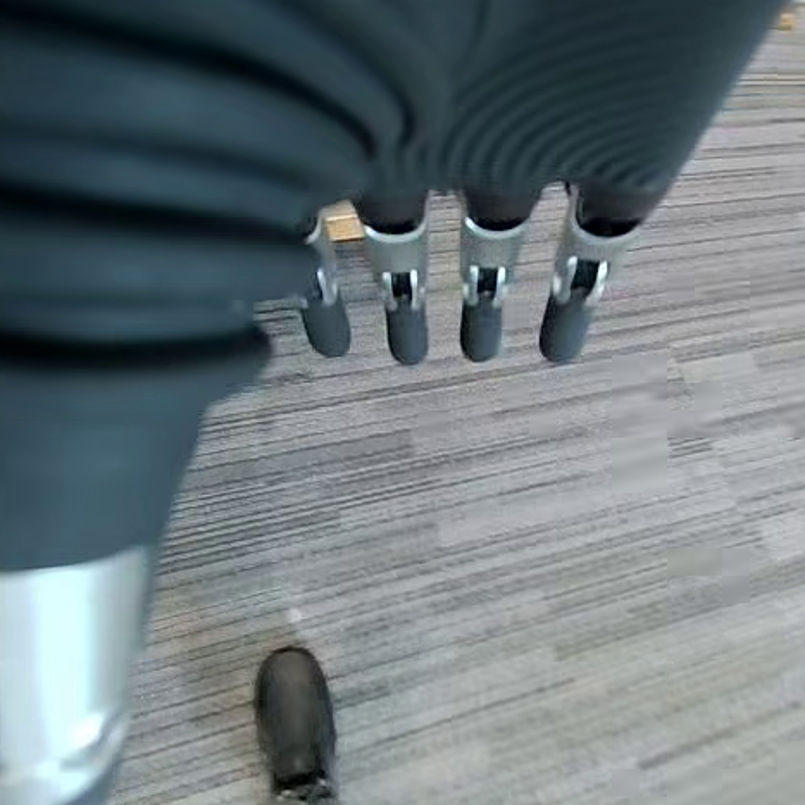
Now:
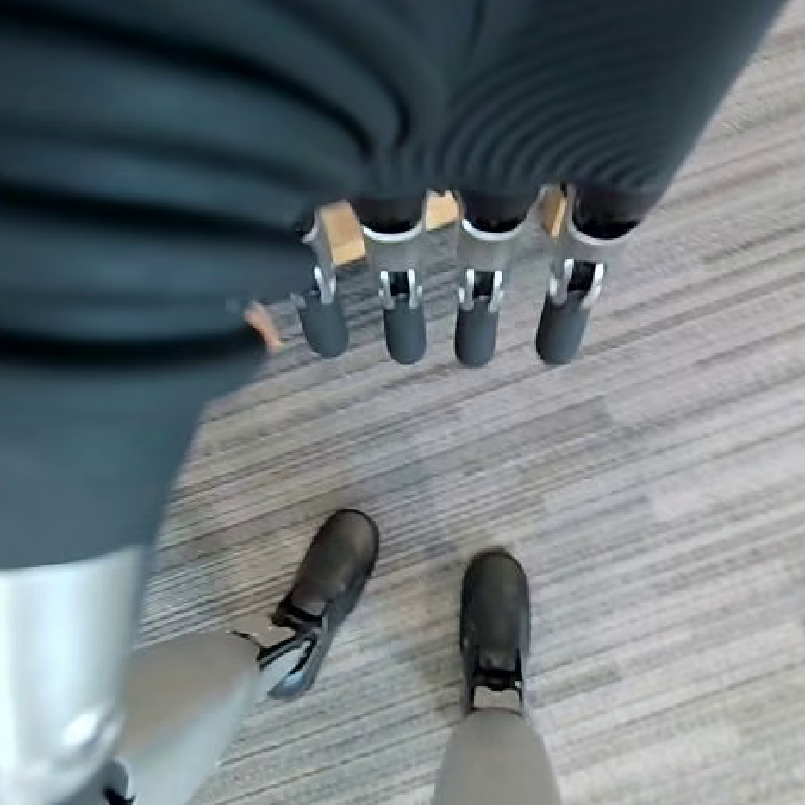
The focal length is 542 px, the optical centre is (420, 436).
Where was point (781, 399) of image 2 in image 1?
[554, 452]
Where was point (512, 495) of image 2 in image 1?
[312, 508]
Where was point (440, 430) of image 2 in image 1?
[249, 438]
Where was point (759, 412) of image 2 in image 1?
[536, 461]
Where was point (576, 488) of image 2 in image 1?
[373, 508]
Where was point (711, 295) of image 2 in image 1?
[507, 358]
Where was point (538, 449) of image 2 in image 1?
[343, 467]
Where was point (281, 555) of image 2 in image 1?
hidden
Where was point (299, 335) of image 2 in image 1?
hidden
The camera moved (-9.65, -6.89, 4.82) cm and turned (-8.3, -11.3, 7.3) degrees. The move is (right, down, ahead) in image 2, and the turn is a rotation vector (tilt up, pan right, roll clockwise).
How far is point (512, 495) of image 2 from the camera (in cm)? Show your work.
Match in image 1: (312, 508)
Lens distortion: small
Without the rotation = (312, 508) rotated by (8.3, 11.3, -7.3) degrees = (425, 434)
Disparity in x = 425 − 512 = -87 px
Pixels from centre = 425 − 420 = 5 px
Depth = (focal length × move right − pixels from centre × move ahead) ÷ disparity = (542 × (-9.65) − 5 × 4.82) ÷ (-87) = (-5230.3 − 24.1) ÷ (-87) = -5254.4 ÷ (-87) = 60.4 cm
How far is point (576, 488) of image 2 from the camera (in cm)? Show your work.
Match in image 1: (373, 508)
Lens distortion: small
Without the rotation = (373, 508) rotated by (8.3, 11.3, -7.3) degrees = (485, 428)
Disparity in x = 485 − 576 = -91 px
Pixels from centre = 485 − 420 = 65 px
Depth = (focal length × move right − pixels from centre × move ahead) ÷ disparity = (542 × (-9.65) − 65 × 4.82) ÷ (-91) = (-5230.3 − 313.3) ÷ (-91) = -5543.6 ÷ (-91) = 60.9 cm
